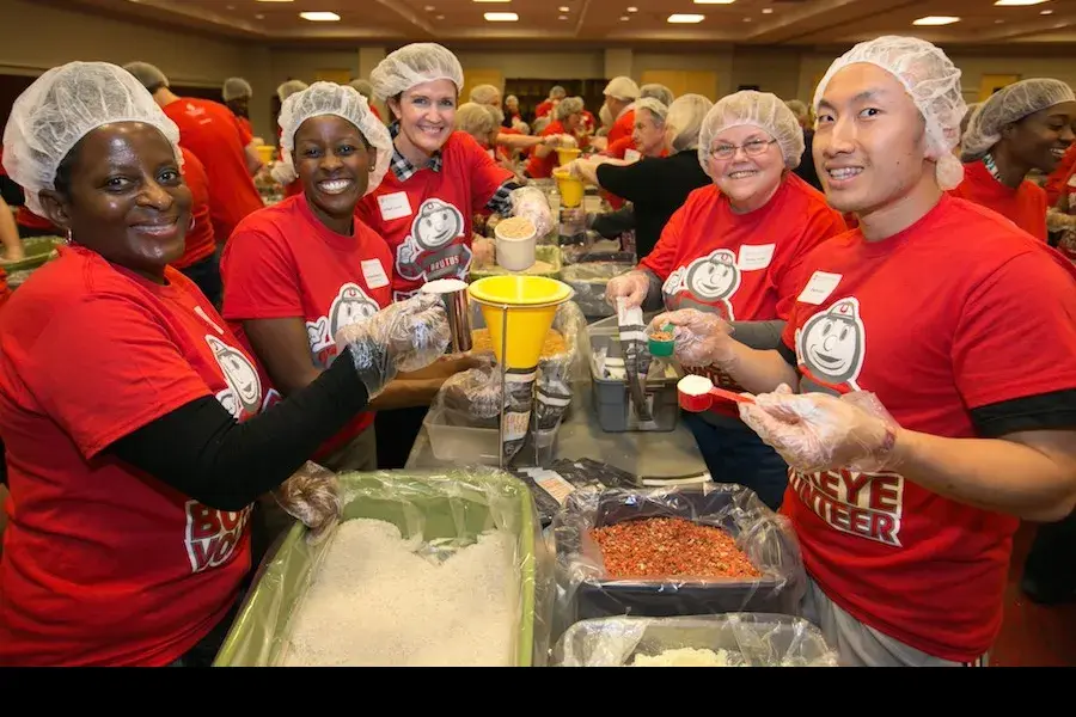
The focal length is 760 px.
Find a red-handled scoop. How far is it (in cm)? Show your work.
Pixel: (703, 393)
Edge pixels: (677, 391), (753, 399)
Apparent size = sqrt((753 - 677)**2 + (399 - 391)**2) = 76 px
Physical size ~ 11.6 cm
Depth = focal length * physical size / apparent size = 760 * 11.6 / 76 = 116.0 cm
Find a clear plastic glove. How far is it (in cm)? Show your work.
Pixel: (825, 429)
Edge pixels: (740, 414), (894, 442)
Apparent size = sqrt((894 - 740)**2 + (442 - 414)**2) = 157 px
Physical size ~ 19.3 cm
Depth = focal length * physical size / apparent size = 760 * 19.3 / 157 = 93.4 cm
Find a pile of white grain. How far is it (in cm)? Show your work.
Pixel: (408, 604)
Edge pixels: (300, 608), (518, 596)
Apparent size = sqrt((518 - 300)**2 + (608 - 596)**2) = 218 px
Physical size ~ 33.8 cm
Depth = focal length * physical size / apparent size = 760 * 33.8 / 218 = 117.8 cm
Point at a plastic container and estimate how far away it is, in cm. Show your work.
Pixel: (413, 516)
Edge pixels: (248, 595), (535, 516)
Apparent size = sqrt((535 - 248)**2 + (595 - 516)**2) = 298 px
Physical size ~ 50.8 cm
Depth = focal length * physical size / apparent size = 760 * 50.8 / 298 = 129.6 cm
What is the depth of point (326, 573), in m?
1.225
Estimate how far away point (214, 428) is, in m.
0.971
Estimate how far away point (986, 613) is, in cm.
112.0
